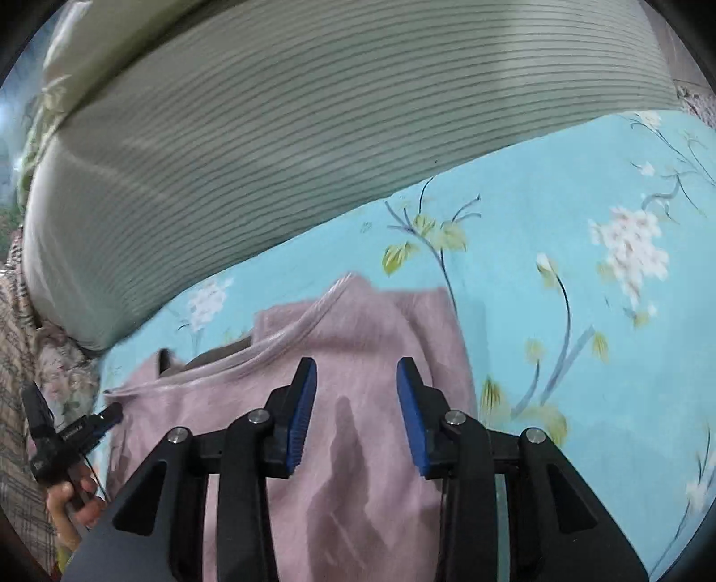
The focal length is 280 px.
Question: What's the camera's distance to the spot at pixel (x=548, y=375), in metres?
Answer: 0.129

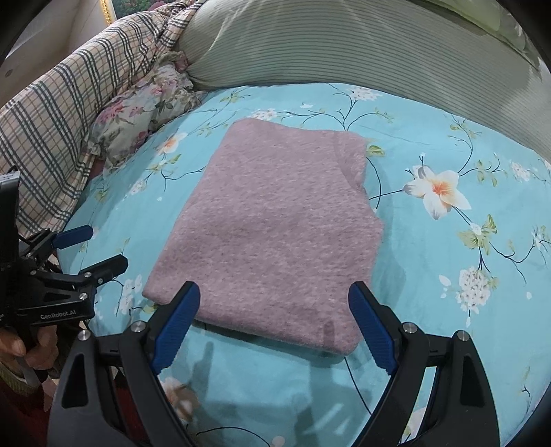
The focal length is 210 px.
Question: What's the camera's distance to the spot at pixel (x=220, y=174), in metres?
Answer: 0.249

